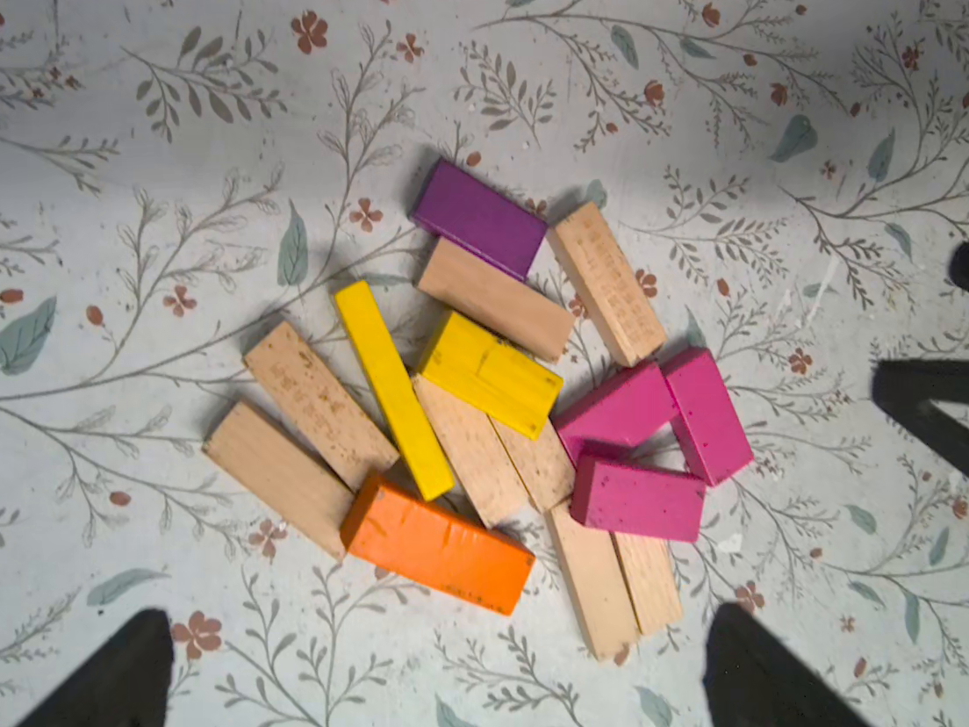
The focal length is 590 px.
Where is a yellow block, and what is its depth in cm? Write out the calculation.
Position in the image: (473, 362)
Edges: (431, 339), (550, 409)
Span in pixels = sqrt((550 - 431)^2 + (409 - 339)^2) = 138 px
True span ≈ 6.0 cm
Depth = focal length * true span / span in pixels = 590 * 6.0 / 138 = 25.7 cm
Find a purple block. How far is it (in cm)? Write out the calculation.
Position in the image: (462, 212)
Edges: (425, 188), (537, 250)
Span in pixels = sqrt((537 - 425)^2 + (250 - 188)^2) = 128 px
True span ≈ 5.8 cm
Depth = focal length * true span / span in pixels = 590 * 5.8 / 128 = 26.7 cm
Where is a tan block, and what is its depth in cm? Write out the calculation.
Position in the image: (315, 402)
Edges: (262, 340), (372, 471)
Span in pixels = sqrt((372 - 262)^2 + (471 - 340)^2) = 171 px
True span ≈ 7.0 cm
Depth = focal length * true span / span in pixels = 590 * 7.0 / 171 = 24.2 cm
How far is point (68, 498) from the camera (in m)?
0.240
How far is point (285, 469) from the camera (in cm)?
24.7
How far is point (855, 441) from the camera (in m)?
0.332
